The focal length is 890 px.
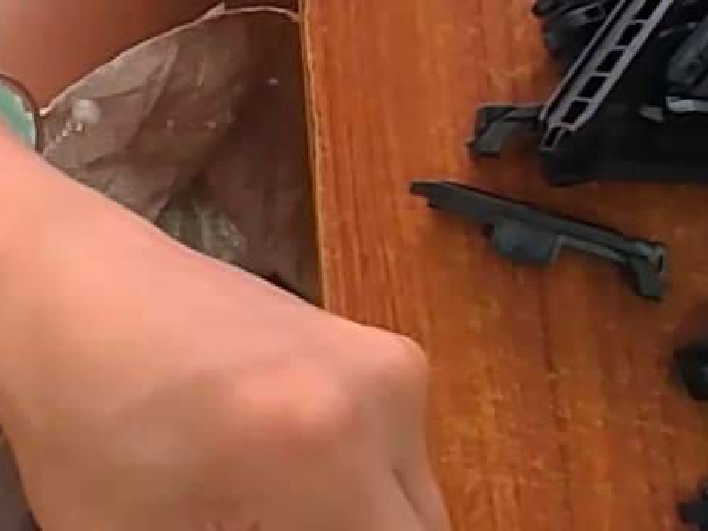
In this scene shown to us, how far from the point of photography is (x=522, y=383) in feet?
0.838

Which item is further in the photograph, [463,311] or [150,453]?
[463,311]

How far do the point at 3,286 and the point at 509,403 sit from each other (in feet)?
0.476

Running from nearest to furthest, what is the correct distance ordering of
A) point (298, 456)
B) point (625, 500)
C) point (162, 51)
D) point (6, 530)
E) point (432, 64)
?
point (298, 456) → point (625, 500) → point (432, 64) → point (162, 51) → point (6, 530)

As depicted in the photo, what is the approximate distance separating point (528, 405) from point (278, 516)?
133mm

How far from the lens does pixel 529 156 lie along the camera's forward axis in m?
0.273

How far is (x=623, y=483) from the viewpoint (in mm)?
249

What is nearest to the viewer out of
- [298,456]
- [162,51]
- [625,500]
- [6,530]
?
[298,456]

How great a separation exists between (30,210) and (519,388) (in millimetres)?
143

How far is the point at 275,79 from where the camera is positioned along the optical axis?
14.80 inches

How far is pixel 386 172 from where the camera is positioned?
269 mm

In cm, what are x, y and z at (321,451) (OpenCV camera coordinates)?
(-0.5, 2.8, 13.3)

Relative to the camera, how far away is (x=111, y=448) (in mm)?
143

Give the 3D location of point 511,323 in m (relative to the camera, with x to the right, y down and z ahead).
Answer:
(0.046, 0.017, 0.260)

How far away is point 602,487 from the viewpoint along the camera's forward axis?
0.815 ft

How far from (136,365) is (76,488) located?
0.023 metres

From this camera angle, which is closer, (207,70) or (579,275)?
(579,275)

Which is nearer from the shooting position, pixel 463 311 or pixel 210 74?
pixel 463 311

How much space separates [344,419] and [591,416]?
0.139 metres

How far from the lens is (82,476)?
5.73 inches

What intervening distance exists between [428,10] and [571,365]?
12.0 centimetres

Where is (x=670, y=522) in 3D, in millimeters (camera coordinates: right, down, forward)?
(87, 71, 246)

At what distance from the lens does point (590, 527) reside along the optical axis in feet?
0.806
